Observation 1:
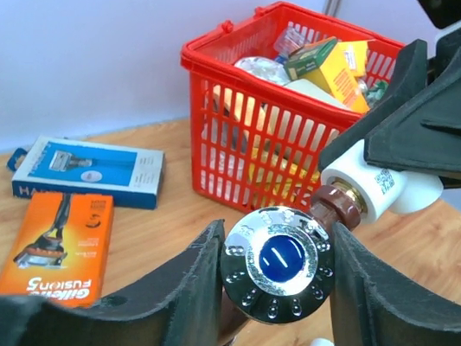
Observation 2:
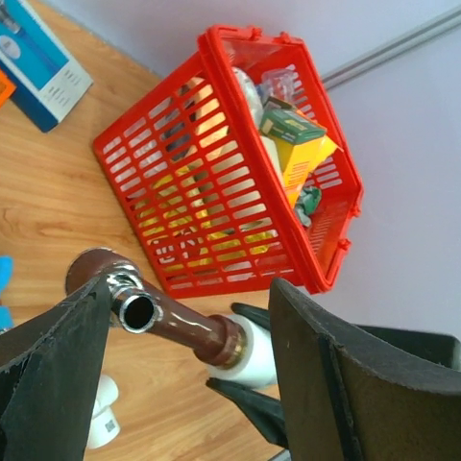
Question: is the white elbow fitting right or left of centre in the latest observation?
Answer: left

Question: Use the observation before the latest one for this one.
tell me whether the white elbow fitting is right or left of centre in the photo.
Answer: right

